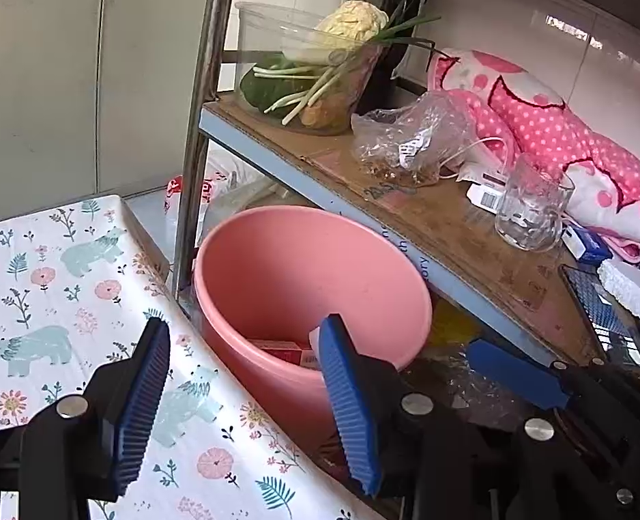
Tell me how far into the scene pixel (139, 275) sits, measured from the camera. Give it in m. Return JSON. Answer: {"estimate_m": 0.323}
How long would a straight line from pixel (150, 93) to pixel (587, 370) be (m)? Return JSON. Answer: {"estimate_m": 1.129}
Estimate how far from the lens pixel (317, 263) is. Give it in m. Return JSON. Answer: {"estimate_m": 0.497}
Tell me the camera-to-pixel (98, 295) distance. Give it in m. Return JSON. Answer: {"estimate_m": 0.303}
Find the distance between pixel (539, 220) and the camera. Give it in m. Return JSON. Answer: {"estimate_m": 0.429}
